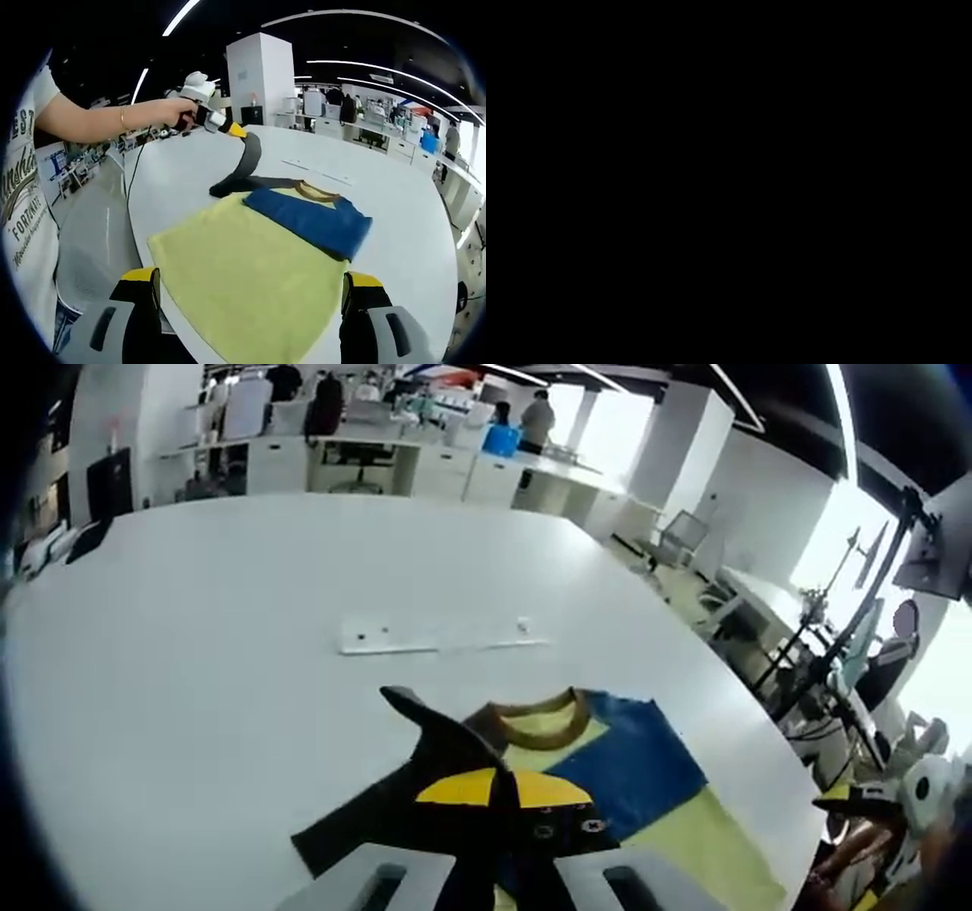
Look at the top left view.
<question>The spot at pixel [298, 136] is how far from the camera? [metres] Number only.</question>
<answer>0.961</answer>
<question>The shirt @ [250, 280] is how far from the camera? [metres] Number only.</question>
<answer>0.231</answer>
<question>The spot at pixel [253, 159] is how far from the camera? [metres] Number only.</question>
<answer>0.386</answer>
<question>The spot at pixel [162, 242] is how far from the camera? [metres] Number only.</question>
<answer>0.307</answer>
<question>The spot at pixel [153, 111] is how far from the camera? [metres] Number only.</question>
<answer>0.242</answer>
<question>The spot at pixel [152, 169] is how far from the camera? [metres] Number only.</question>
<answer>0.694</answer>
